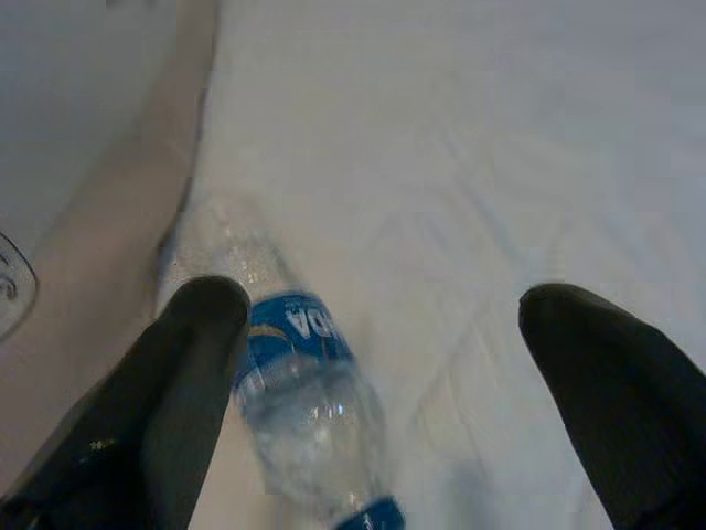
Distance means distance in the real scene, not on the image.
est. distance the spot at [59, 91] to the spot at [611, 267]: 35 cm
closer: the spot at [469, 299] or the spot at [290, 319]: the spot at [290, 319]
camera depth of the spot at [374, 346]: 26 cm
